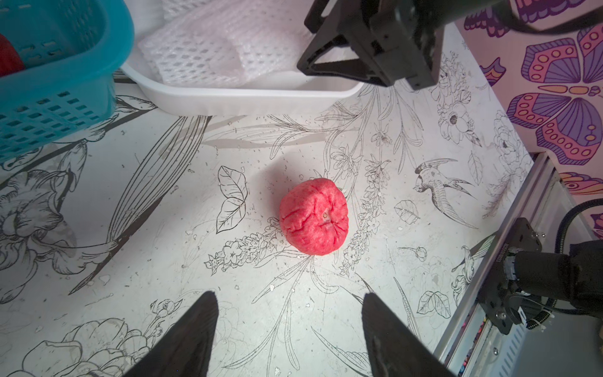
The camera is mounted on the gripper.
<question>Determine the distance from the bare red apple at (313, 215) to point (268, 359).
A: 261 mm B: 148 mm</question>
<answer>B</answer>
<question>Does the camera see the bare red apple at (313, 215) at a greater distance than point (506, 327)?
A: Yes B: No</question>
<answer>B</answer>
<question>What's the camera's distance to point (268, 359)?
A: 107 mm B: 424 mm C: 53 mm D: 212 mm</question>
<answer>D</answer>
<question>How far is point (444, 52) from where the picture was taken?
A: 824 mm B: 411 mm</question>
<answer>B</answer>
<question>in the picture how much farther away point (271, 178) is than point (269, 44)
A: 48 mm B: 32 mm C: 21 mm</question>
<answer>A</answer>
